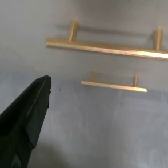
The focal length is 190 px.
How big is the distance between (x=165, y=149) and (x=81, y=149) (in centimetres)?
25.3

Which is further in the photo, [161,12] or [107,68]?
[107,68]

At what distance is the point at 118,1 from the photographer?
0.537ft

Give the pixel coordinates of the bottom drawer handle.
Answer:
(113, 85)

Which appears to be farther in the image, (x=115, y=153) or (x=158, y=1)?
(x=115, y=153)

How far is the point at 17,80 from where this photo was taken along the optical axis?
67.4 centimetres

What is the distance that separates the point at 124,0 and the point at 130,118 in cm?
46.5

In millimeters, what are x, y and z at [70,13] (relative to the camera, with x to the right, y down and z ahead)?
(-13, -73, 197)

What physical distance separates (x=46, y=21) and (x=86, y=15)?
2.13 inches

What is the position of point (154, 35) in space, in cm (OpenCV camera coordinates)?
(8.1, -5.6, 20.5)

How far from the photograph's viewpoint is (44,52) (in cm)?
33.3

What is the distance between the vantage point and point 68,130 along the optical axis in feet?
1.97

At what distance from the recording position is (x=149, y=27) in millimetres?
194

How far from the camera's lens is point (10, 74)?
0.69m

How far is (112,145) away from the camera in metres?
0.56

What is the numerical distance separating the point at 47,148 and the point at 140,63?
430 mm

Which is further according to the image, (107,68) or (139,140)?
(139,140)

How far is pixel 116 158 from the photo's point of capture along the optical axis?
554mm
